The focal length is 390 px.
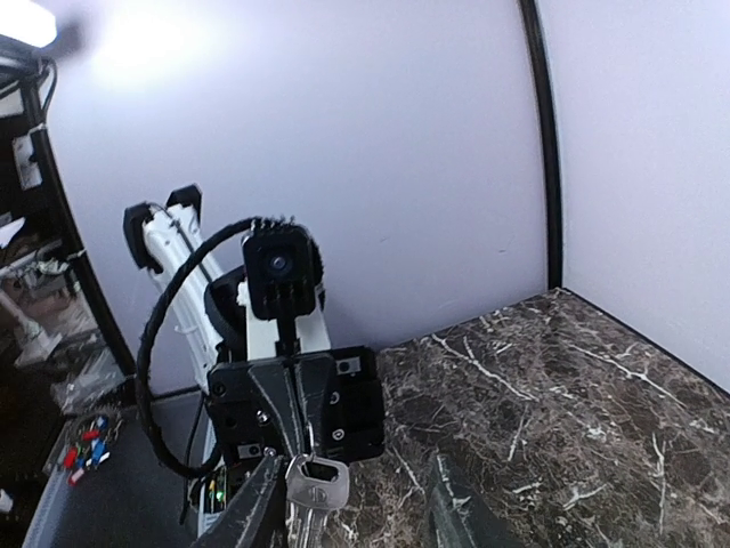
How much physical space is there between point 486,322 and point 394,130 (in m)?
0.441

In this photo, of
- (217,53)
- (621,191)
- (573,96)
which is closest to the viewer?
(217,53)

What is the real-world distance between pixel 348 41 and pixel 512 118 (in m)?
0.387

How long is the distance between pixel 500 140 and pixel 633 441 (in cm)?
63.4

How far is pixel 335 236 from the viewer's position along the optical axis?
0.754 m

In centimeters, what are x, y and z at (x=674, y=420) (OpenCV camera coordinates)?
(48.7, 22.1, 42.6)

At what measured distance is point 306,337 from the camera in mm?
231

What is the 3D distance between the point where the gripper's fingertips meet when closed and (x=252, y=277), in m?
0.129

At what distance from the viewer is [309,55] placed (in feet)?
2.047

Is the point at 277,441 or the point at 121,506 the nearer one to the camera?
the point at 277,441

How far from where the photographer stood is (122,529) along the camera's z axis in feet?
1.457

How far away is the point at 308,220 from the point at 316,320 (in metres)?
0.516

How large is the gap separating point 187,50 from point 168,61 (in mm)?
39

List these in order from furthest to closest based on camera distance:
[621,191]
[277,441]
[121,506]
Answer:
1. [621,191]
2. [121,506]
3. [277,441]

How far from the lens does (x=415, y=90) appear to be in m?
0.691

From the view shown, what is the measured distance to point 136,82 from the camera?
56.2 cm

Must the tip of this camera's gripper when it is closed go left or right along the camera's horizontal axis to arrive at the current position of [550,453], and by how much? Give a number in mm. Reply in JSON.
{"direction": "right", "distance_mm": 276}

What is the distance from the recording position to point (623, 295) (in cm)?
68.4

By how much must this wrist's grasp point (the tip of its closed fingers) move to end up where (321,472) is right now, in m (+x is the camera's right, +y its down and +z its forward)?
(-0.013, 0.024, 0.043)

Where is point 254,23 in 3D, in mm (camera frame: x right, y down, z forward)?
(-175, -444, 579)

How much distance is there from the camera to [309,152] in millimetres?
687

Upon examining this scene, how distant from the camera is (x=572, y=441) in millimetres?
470

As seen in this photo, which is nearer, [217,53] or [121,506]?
[121,506]

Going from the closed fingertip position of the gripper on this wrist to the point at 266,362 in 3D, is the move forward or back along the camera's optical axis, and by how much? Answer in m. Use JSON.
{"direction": "forward", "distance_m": 0.112}

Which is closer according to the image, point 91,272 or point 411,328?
point 91,272

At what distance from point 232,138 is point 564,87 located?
2.244ft

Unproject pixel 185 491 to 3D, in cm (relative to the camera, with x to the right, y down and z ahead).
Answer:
(-26.7, 34.2, 51.5)
